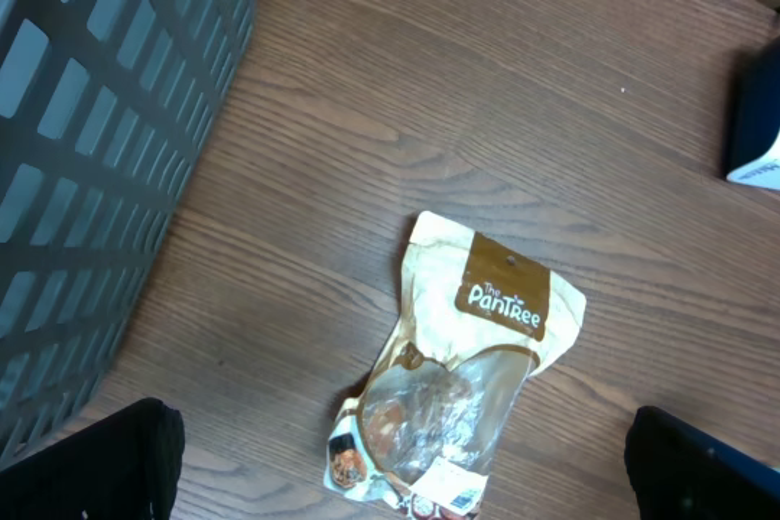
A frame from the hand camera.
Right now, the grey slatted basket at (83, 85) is 15.9cm from the gripper tips.
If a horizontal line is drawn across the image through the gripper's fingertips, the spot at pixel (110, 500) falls below it.
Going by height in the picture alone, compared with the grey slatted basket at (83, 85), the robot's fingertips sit lower.
